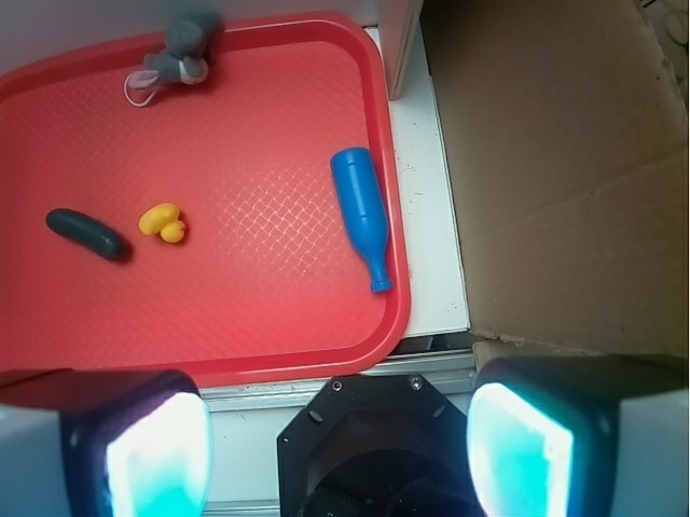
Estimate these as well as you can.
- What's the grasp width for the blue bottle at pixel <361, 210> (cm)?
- Approx. 3.3 centimetres.
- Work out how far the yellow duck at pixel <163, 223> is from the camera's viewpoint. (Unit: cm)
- Approx. 28.8 centimetres.
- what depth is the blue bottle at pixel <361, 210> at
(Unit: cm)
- Approx. 27.3 centimetres.
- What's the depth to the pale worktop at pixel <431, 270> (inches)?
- Approx. 11.8 inches.
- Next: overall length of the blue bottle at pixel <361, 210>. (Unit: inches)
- Approx. 4.5 inches.
